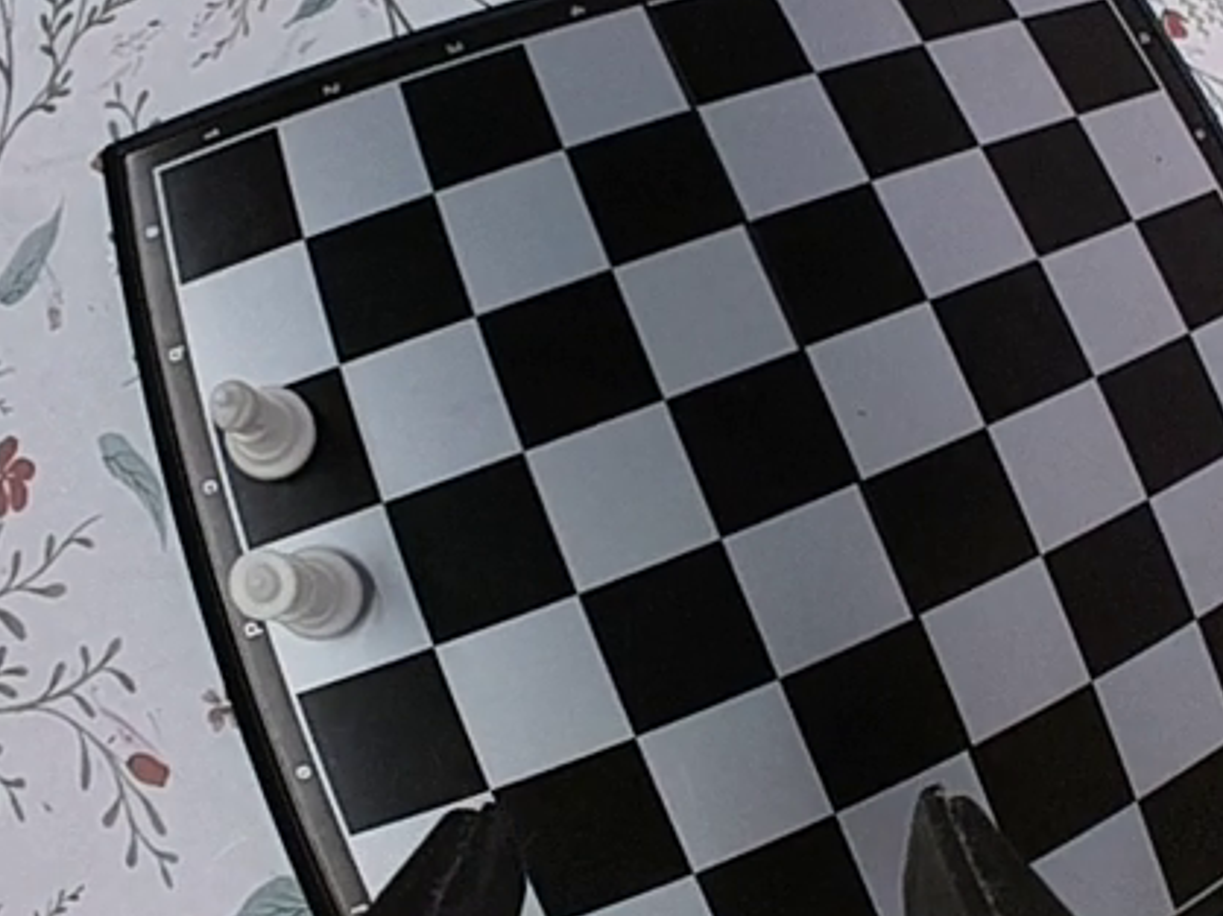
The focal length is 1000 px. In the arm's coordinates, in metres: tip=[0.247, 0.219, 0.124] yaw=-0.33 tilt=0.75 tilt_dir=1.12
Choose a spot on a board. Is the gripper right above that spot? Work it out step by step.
Board: at (797, 338)
Spot straight below the gripper: (655, 749)
Error right in the image: about 0.033 m
Error up in the image: about 0.086 m
Image right, in the arm's axes = (cos(yaw), sin(yaw)) = (cos(-0.33), sin(-0.33)) = (0.946, -0.324)
Image up, in the arm's axes = (-sin(yaw), cos(yaw)) = (0.324, 0.946)
Move = error right * image right + error up * image up = 0.033 * (0.946, -0.324) + 0.086 * (0.324, 0.946) = (0.059, 0.071) m
Target = tip + move = (0.247, 0.219) + (0.059, 0.071) = (0.306, 0.290) m
Distance to move = sqrt(0.059^2 + 0.071^2) = 0.092 m
Lined up (within 0.02 m)? 0.092 >= 0.02, so no
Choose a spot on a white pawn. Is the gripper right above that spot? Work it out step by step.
White pawn: at (264, 425)
Spot straight below the gripper: (655, 749)
Error right in the image: about -0.078 m
Error up in the image: about 0.063 m
Image right, in the arm's axes = (cos(yaw), sin(yaw)) = (cos(-0.33), sin(-0.33)) = (0.946, -0.324)
Image up, in the arm's axes = (-sin(yaw), cos(yaw)) = (0.324, 0.946)
Move = error right * image right + error up * image up = -0.078 * (0.946, -0.324) + 0.063 * (0.324, 0.946) = (-0.053, 0.085) m
Target = tip + move = (0.247, 0.219) + (-0.053, 0.085) = (0.194, 0.304) m
Distance to move = sqrt((-0.053)^2 + 0.085^2) = 0.100 m
Lined up (within 0.02 m)? 0.100 >= 0.02, so no
